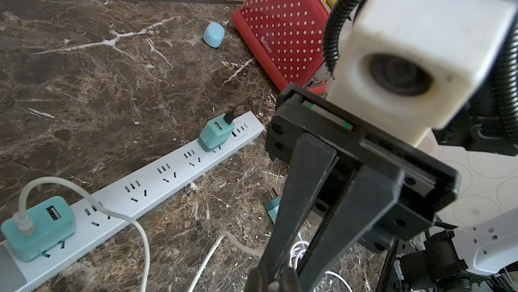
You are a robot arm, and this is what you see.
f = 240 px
How far is the power strip at (x=134, y=194) from the end of the gripper fingers? (Unit: m) Round it. Answer in a sentence.

The gap from the gripper tips to the power strip at (x=134, y=194) is around 0.25 m.

From the jaws, how far left or right is the teal charger at (x=53, y=217)? (Unit: m) Round it. Answer in a sentence.

Measured sideways from the fingers, the position of the teal charger at (x=53, y=217) is 0.18 m left.

find the forward offset of the teal charger at (x=53, y=217) from the fingertips along the gripper's axis
(Unit: m) Round it. Answer in a sentence.

Ignoring sideways offset, the teal charger at (x=53, y=217) is ahead of the fingertips along the gripper's axis by 0.09 m.

